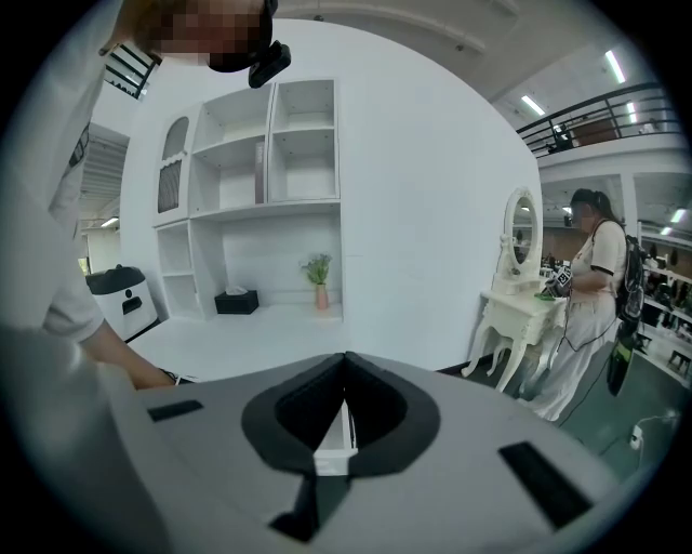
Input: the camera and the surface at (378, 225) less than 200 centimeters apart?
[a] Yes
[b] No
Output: a
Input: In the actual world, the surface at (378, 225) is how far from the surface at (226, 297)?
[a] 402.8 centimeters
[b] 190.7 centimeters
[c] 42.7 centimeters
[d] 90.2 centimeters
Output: d
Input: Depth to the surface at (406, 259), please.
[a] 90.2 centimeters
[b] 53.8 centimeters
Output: a
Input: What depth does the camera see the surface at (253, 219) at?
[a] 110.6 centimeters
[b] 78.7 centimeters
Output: b
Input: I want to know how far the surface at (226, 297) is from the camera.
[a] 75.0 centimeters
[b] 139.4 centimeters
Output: a
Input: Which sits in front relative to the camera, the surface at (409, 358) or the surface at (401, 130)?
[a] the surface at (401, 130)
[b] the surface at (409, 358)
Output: a
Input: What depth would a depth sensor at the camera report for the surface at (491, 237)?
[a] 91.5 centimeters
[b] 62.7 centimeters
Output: a
